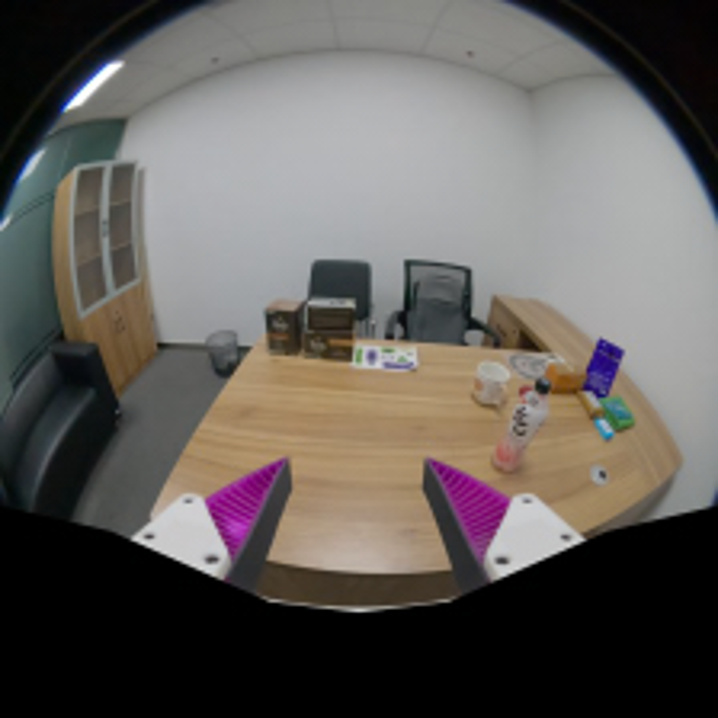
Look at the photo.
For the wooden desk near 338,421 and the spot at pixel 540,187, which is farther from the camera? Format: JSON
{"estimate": "spot at pixel 540,187"}
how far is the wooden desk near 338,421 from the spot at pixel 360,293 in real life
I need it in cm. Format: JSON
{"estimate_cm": 122}
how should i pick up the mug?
keep it upright and grip it gently
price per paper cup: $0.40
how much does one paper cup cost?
$0.40
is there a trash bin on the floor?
yes, by the desk
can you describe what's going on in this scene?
it's a small office with white walls and a wooden desk that has a bottle, a mug, some boxes and a few small packages on it. two chairs sit behind the desk, and there's a cabinet and a black sofa off to the left. a gripper with two purple ridged fingers is reaching in from the bottom.
